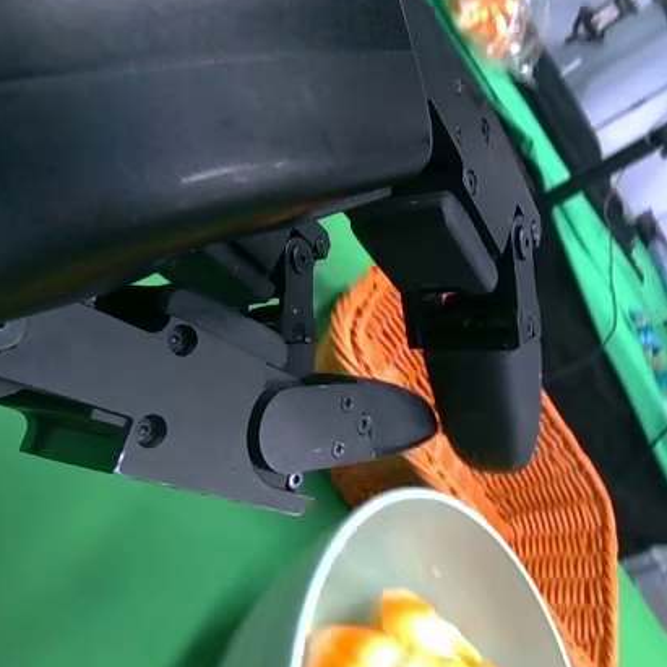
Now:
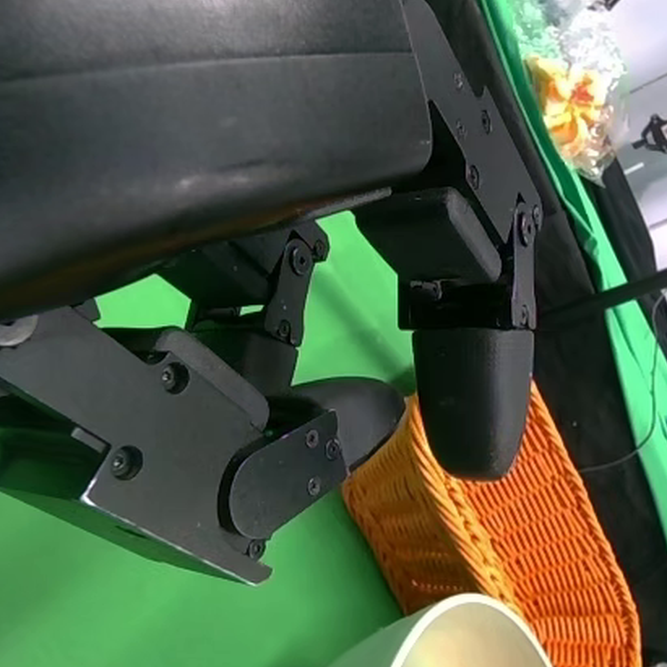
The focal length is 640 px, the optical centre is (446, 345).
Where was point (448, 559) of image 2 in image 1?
[392, 463]
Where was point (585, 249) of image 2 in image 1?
[522, 151]
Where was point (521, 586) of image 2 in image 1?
[491, 487]
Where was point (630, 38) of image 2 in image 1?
out of view
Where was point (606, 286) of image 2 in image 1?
[548, 185]
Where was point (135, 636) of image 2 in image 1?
[60, 580]
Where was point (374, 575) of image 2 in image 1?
[327, 494]
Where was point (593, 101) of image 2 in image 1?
out of view
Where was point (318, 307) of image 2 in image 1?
hidden
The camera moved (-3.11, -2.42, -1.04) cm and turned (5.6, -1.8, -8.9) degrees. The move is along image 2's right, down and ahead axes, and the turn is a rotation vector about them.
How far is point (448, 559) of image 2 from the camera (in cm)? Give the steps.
Match in image 1: (392, 463)
Lens distortion: small
Without the rotation = (392, 463) rotated by (-5.6, 1.8, 8.9) degrees = (388, 520)
Parallax in x = 388 − 448 = -60 px
Pixels from centre = 388 − 446 = -58 px
Depth = (focal length × move right − pixels from centre × move ahead) ÷ parallax = (640 × (-3.11) − (-58) × (-1.04)) ÷ (-60) = (-1990.4 − 60.32) ÷ (-60) = -2050.72 ÷ (-60) = 34.2 cm
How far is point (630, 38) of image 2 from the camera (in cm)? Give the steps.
Match in image 1: out of view, so can't triangulate
Depth by eye ≈ 178.1 cm
